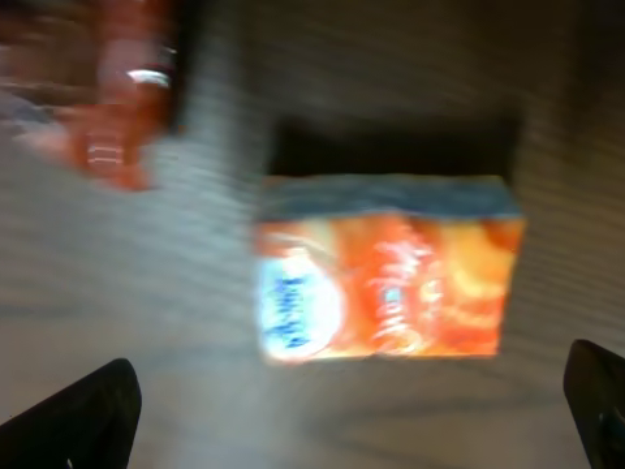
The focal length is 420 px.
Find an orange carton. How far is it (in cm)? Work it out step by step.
Location: (384, 266)
Opposite edges: (258, 269), (512, 269)
Apparent size = 512 − 258 = 254 px
Physical size ≈ 6.5 cm
Distance = focal length × physical size ÷ apparent size = 420 × 6.5 ÷ 254 = 10.7 cm
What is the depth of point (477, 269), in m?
0.11
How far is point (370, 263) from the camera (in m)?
0.11
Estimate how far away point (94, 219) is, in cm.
13.4
